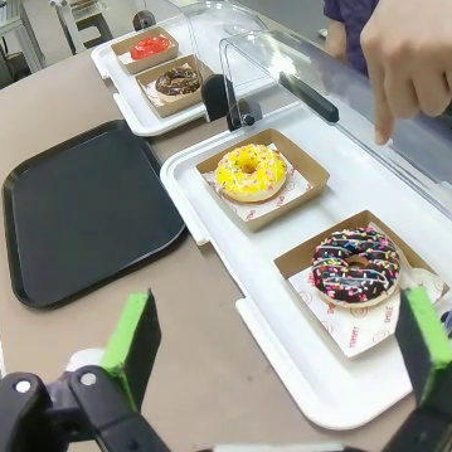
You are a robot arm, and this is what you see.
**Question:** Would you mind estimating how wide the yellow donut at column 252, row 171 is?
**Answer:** Close to 3.6 in.

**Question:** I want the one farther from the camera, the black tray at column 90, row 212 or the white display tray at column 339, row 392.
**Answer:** The black tray lies farther out.

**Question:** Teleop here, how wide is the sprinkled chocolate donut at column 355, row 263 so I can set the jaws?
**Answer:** My estimate is 3.5 in.

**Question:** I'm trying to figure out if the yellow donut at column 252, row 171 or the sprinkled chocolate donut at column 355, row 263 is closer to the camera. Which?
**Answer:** That's the sprinkled chocolate donut.

